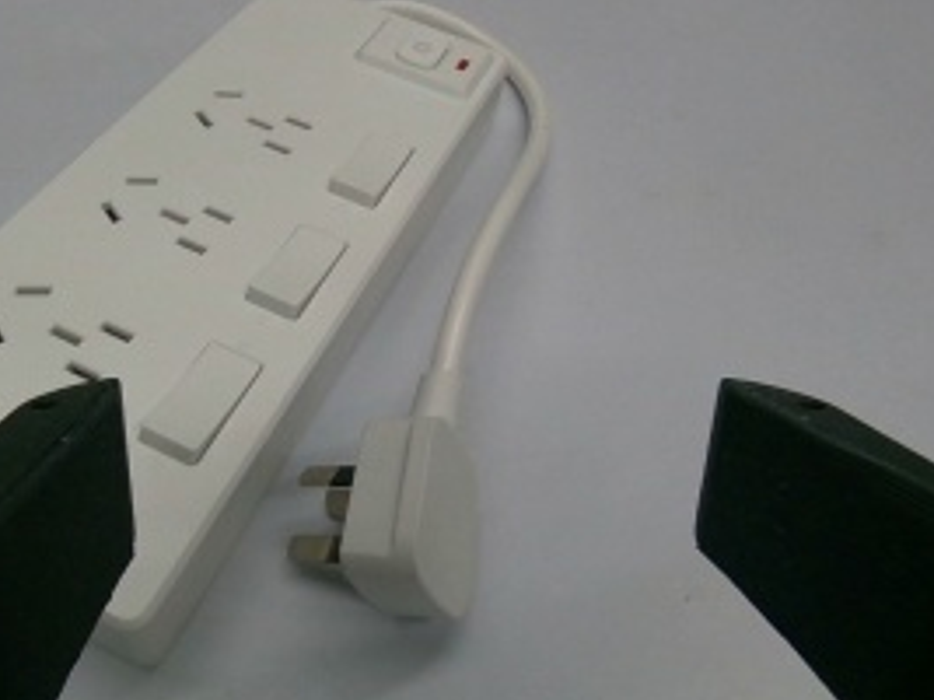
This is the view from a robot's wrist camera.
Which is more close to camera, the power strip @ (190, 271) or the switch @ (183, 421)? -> the switch
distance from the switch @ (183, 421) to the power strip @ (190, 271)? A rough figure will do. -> about 4 centimeters
